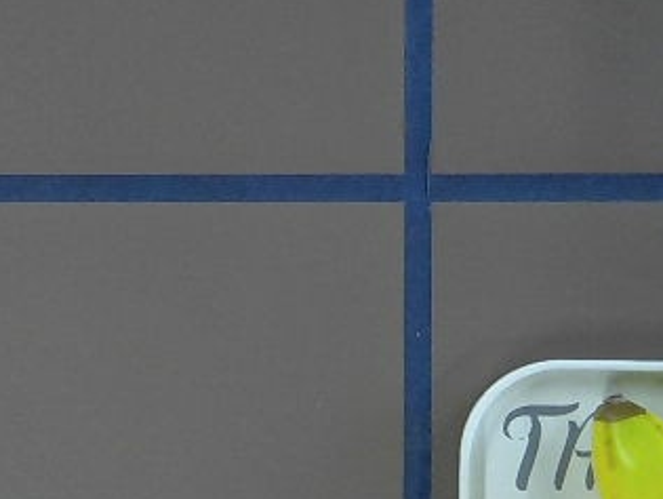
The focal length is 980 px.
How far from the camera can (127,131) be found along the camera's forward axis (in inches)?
13.71

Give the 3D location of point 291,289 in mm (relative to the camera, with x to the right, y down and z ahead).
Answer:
(-14, 14, 351)

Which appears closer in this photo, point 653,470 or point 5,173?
point 653,470

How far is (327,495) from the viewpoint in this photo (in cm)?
35.2

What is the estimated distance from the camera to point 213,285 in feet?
1.148

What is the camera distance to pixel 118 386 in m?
0.348

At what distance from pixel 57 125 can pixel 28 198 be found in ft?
0.093

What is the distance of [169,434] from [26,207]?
9.7 cm

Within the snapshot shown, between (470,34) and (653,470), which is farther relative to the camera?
(470,34)

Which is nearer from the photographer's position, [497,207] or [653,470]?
[653,470]

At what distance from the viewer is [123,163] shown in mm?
348

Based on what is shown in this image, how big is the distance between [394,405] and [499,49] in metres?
0.133

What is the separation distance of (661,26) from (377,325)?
0.482ft

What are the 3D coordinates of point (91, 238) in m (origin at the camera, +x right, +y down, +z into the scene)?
(-0.086, -0.004, 0.348)

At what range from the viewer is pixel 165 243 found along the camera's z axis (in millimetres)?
349

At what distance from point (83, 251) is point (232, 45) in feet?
0.299

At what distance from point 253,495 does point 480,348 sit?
98mm

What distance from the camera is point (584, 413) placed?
0.355 meters

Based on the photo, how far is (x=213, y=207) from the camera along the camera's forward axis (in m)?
0.350

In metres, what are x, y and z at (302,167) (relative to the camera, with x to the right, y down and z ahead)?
(-0.011, -0.029, 0.351)

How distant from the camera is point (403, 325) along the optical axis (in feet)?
1.160
